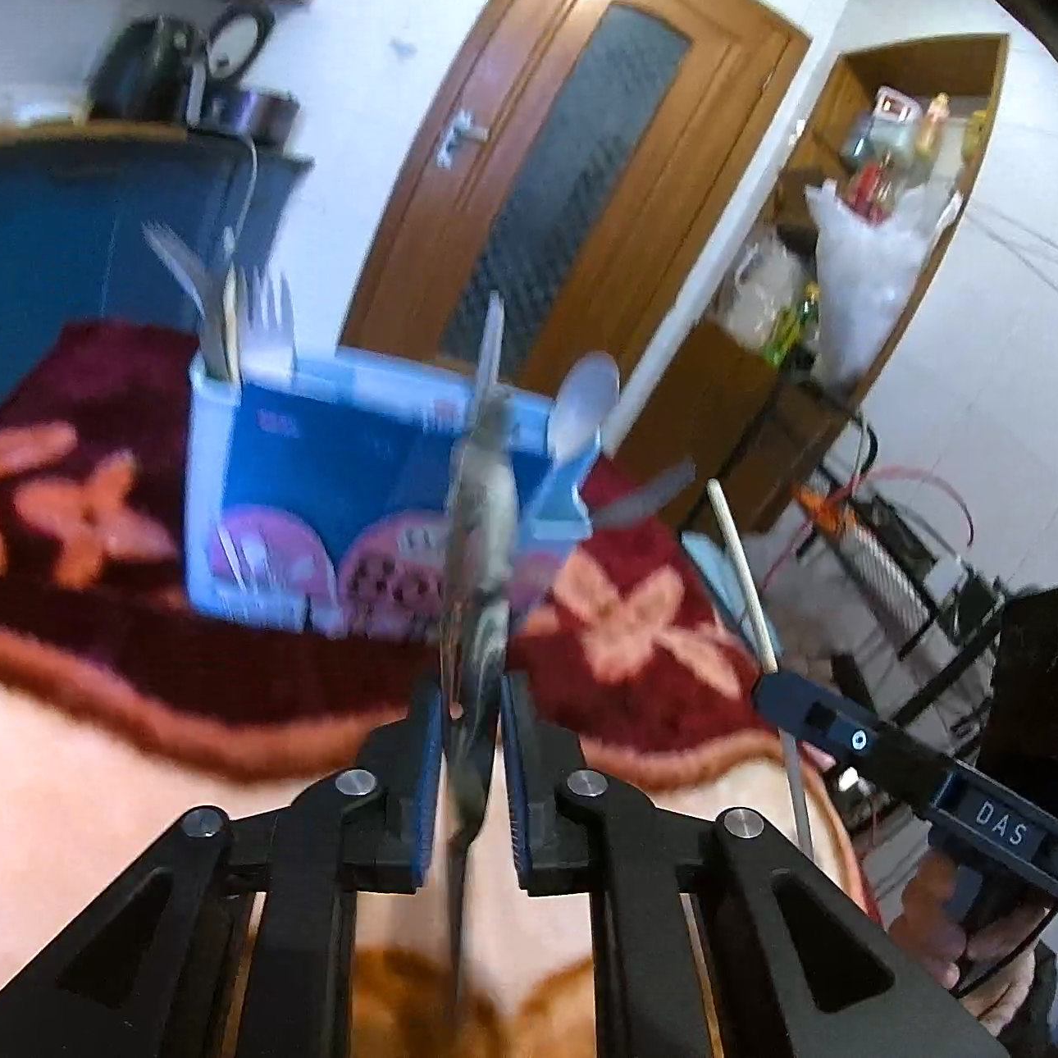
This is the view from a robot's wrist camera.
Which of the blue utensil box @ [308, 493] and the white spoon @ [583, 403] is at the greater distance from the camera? the white spoon
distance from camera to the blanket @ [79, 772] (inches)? around 5.1 inches
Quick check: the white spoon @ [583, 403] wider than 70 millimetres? no
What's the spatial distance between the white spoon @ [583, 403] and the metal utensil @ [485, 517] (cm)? around 16.4 centimetres
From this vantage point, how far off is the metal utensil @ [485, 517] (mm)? around 112 millimetres
